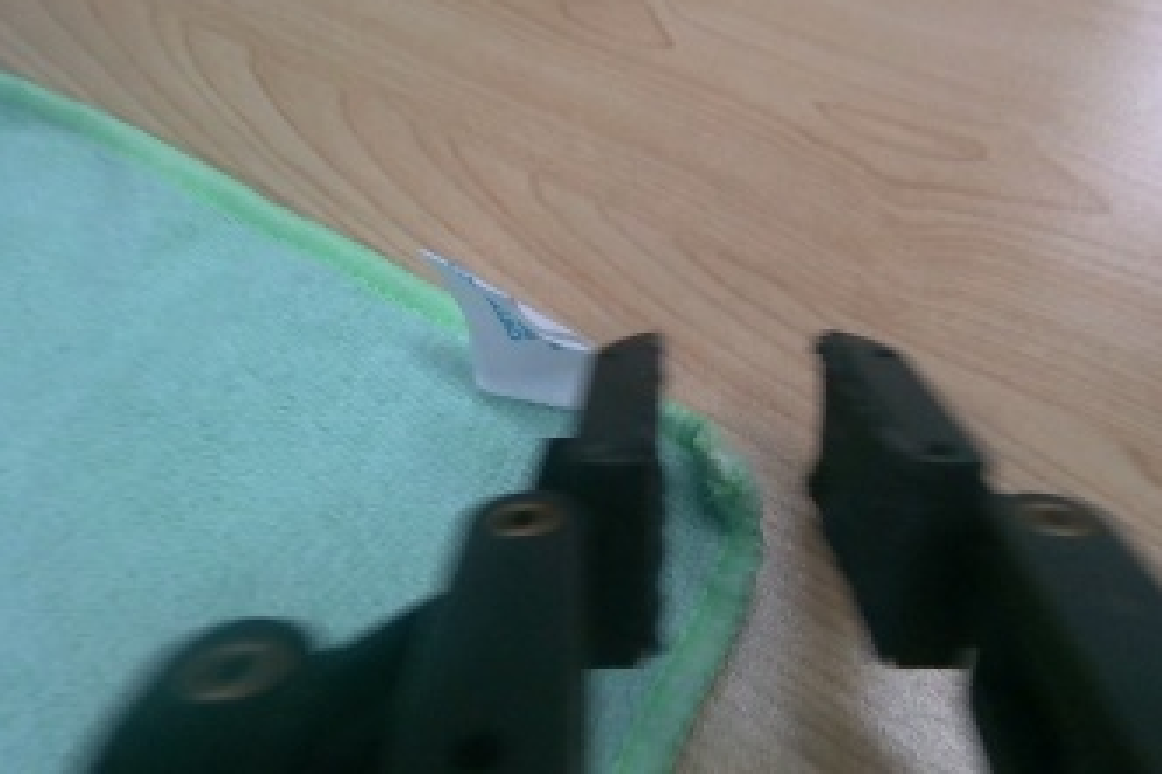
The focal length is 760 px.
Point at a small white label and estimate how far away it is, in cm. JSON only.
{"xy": [516, 344], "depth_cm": 12.6}
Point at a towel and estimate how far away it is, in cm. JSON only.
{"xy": [201, 513], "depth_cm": 11.8}
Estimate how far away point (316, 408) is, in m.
0.127
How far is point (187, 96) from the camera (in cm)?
17.0
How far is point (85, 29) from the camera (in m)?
0.184
